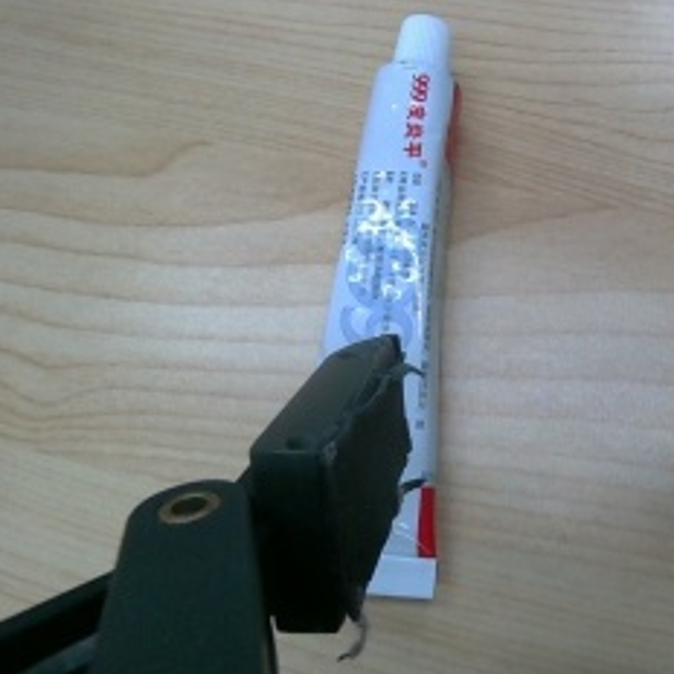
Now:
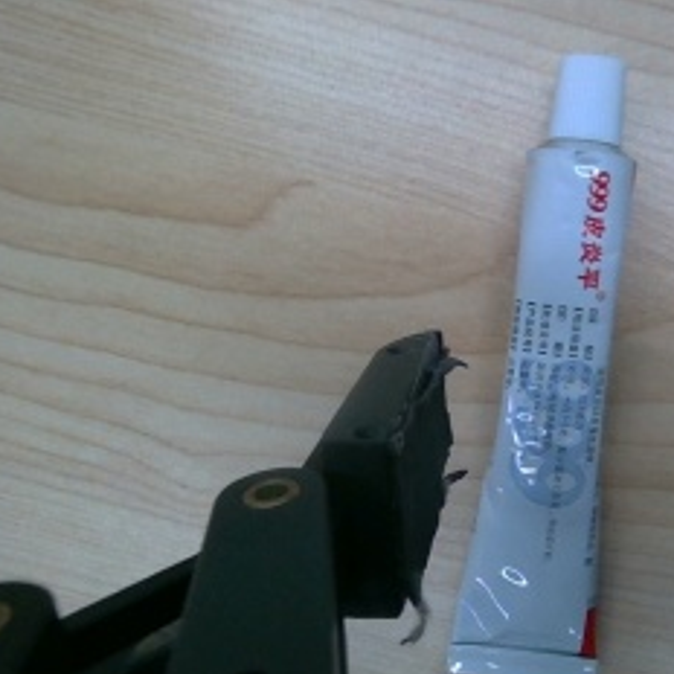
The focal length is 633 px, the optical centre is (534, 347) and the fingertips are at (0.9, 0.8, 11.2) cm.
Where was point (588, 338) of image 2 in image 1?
[412, 197]
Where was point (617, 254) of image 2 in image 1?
[439, 135]
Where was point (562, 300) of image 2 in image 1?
[389, 167]
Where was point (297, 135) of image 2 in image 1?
[204, 112]
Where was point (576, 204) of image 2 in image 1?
[402, 97]
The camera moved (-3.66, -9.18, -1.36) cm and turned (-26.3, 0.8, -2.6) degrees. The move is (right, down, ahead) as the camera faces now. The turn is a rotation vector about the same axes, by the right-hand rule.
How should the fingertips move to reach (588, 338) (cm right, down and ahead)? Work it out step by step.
Same point in image 1: (412, 197)
Lens distortion: small
Corrected for the turn = (412, 197) rotated by (26.3, -0.8, 2.6) degrees = (385, -186)
Shift in y = -186 - 338 = -524 px
Pixels from centre = -186 - 347 = -533 px
Depth = (focal length * move down - pixels from centre * move ahead) / shift = (633 * (-9.18) - (-533) * (-1.36)) / (-524) = (-5810.94 - 724.88) / (-524) = -6535.82 / (-524) = 12.5 cm
Right of the camera = (x - centre x) * depth / focal length = (588 - 534) * 12.5 / 633 = 1.1 cm
Down from the camera = (y - centre y) * depth / focal length = (338 - 347) * 12.5 / 633 = -0.2 cm
From the fingertips = (right, down, depth) - fingertips = (1.1, -0.2, 12.5) - (0.9, 0.8, 11.2) = (0.2, -1.0, 1.3) cm
Between the fingers? no
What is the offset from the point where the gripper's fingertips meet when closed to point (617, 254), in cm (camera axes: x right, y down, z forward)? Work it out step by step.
Same point in image 1: (439, 135)
Lens distortion: small
Corrected for the turn = (439, 135) rotated by (26.3, -0.8, 2.6) degrees = (417, -290)
Shift in y = -290 - 254 = -544 px
Pixels from centre = -290 - 347 = -637 px
Depth = (focal length * move down - pixels from centre * move ahead) / shift = (633 * (-9.18) - (-637) * (-1.36)) / (-544) = (-5810.94 - 866.32) / (-544) = -6677.26 / (-544) = 12.3 cm
Right of the camera = (x - centre x) * depth / focal length = (617 - 534) * 12.3 / 633 = 1.6 cm
Down from the camera = (y - centre y) * depth / focal length = (254 - 347) * 12.3 / 633 = -1.8 cm
From the fingertips = (right, down, depth) - fingertips = (1.6, -1.8, 12.3) - (0.9, 0.8, 11.2) = (0.7, -2.6, 1.1) cm
Between the fingers? no
